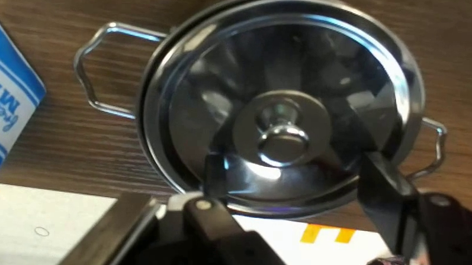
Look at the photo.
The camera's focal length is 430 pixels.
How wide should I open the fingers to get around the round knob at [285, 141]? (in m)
0.020 m.
